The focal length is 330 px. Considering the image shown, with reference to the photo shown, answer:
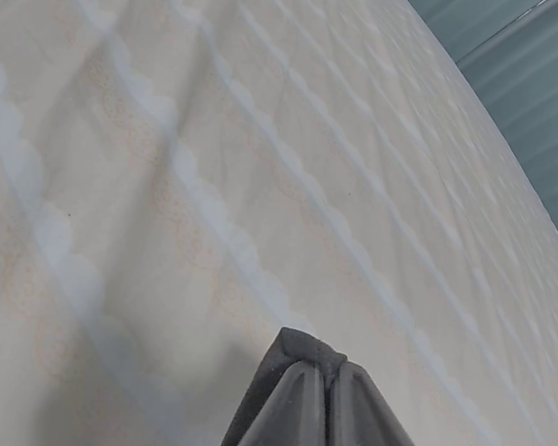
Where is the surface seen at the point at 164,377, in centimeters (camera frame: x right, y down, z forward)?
(-4.9, 6.4, 12.9)

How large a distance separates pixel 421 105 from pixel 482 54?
0.965 metres

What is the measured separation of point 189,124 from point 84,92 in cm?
6.0

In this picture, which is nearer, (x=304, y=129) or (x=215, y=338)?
(x=215, y=338)

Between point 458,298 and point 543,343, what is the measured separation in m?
0.280

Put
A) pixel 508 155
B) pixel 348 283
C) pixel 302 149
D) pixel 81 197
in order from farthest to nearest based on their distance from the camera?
pixel 508 155, pixel 302 149, pixel 348 283, pixel 81 197

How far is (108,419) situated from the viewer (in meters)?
0.110

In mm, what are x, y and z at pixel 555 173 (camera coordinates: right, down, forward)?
(1154, -196, 1078)

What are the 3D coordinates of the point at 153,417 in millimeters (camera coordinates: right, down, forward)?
(-52, 78, 120)

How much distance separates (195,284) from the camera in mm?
153

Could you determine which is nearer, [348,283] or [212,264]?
[212,264]

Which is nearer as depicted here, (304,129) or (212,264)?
(212,264)

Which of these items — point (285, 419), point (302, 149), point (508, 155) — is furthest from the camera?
point (508, 155)

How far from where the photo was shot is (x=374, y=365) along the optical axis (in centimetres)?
19.5

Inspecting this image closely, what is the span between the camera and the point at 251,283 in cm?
17.1

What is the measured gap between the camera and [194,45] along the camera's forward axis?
20.9 centimetres

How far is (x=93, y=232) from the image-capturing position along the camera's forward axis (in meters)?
0.133

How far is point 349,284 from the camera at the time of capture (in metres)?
0.211

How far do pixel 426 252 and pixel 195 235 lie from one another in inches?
8.48

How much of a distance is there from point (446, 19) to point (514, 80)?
374 millimetres

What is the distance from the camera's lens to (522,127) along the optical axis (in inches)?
42.73

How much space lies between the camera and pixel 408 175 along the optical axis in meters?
0.322

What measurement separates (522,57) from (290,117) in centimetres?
129.7
